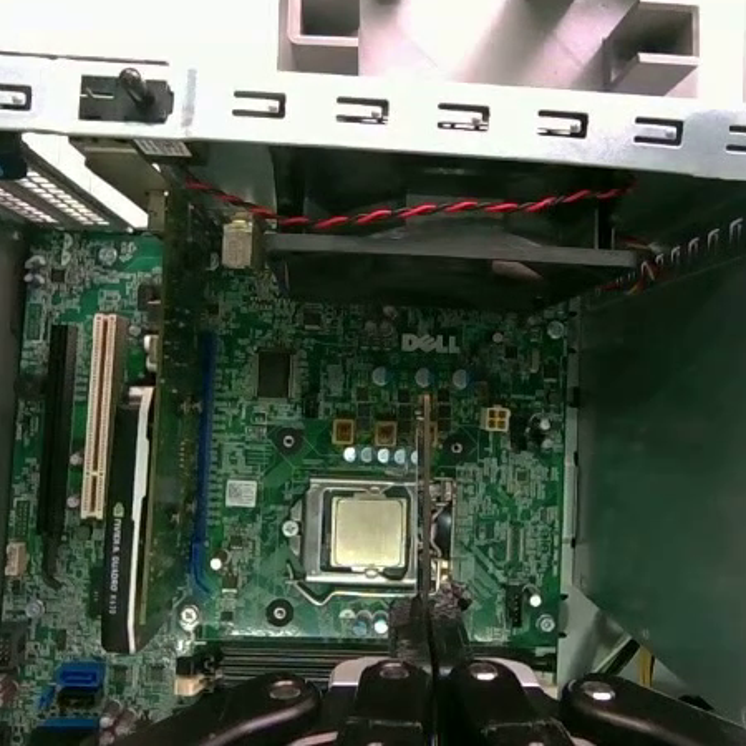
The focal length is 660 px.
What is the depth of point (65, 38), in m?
0.308
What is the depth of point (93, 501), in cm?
27.4
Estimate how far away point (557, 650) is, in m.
0.293
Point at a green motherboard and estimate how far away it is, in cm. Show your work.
Position in the image: (279, 526)
Edges: (14, 474), (562, 483)
Apparent span = √((562 - 14)² + (483 - 474)²) = 548 px
Actual span ≈ 24.2 cm
Distance from the camera = focal length × actual span / apparent span = 660 × 24.2 / 548 = 29.1 cm
